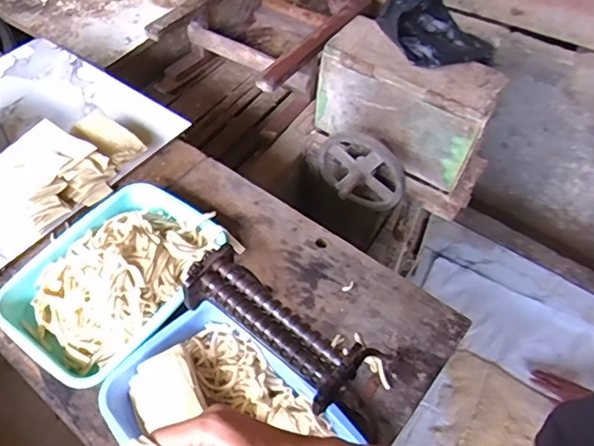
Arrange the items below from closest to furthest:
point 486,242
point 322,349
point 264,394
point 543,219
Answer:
point 322,349
point 264,394
point 486,242
point 543,219

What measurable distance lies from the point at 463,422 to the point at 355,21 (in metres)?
1.087

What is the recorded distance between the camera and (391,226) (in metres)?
1.274

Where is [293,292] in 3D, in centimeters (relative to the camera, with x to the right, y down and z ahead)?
(-0.8, 10.4, 81.0)

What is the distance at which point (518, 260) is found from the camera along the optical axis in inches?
64.42

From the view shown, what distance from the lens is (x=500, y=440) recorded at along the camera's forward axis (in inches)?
57.81

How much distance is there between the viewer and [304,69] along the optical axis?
146.3 centimetres

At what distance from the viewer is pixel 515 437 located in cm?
146.7

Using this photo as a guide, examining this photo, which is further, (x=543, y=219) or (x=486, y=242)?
(x=543, y=219)

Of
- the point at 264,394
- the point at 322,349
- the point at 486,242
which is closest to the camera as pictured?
the point at 322,349

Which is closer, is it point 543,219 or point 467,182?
point 467,182

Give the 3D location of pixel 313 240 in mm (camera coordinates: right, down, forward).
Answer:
(25, 28, 875)

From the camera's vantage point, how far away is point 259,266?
2.735 feet

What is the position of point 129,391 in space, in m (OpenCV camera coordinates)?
(-0.220, 0.219, 0.684)

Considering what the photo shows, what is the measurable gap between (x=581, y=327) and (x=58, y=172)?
152.8 cm

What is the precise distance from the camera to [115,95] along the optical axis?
105.5 cm

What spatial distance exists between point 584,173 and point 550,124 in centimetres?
20.9

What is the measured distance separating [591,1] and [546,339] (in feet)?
3.151

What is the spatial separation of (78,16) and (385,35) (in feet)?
3.432

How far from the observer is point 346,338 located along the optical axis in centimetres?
77.0

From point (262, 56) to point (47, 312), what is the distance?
102.9 cm

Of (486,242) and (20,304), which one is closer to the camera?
(20,304)

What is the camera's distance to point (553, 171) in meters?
1.849
